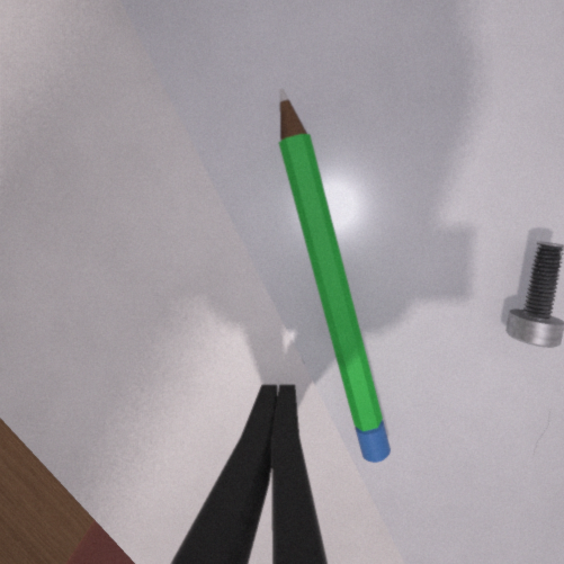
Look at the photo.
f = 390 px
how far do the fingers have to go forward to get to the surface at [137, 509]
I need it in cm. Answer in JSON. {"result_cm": 0.6}
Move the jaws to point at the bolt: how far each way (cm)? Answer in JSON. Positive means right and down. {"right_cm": 7.9, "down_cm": -3.6}
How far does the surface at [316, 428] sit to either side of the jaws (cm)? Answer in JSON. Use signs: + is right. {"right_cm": 1.3}
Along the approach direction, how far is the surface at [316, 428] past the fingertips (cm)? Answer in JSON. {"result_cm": 0.6}
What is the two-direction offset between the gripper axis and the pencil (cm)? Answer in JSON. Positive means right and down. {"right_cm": 1.7, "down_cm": -4.2}
